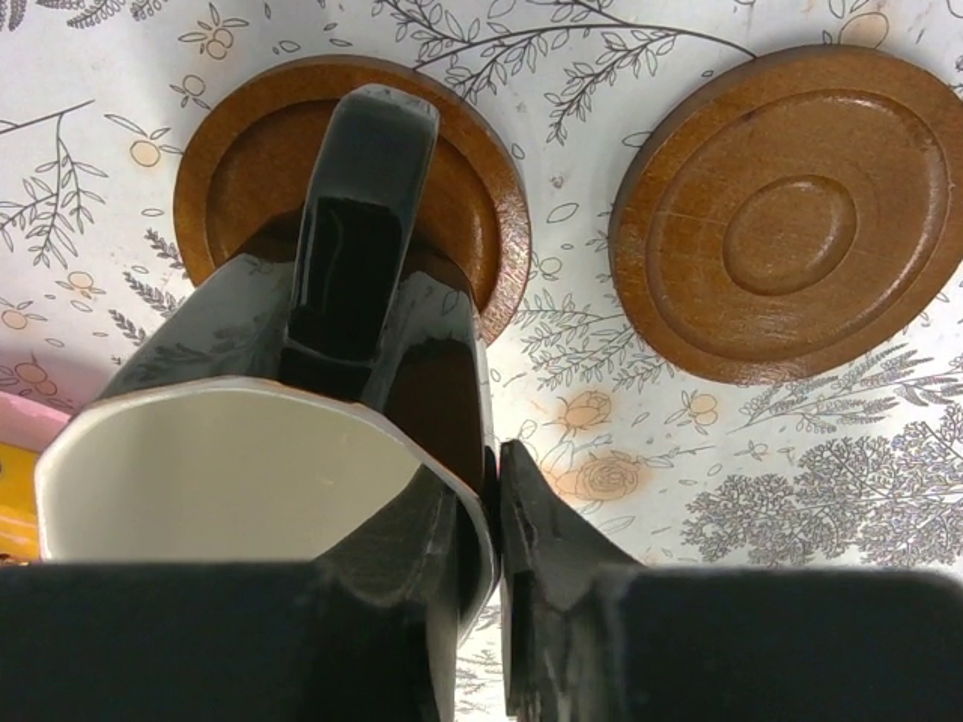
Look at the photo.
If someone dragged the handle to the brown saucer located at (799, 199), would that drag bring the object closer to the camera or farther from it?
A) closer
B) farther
B
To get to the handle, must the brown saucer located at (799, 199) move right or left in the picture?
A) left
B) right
A
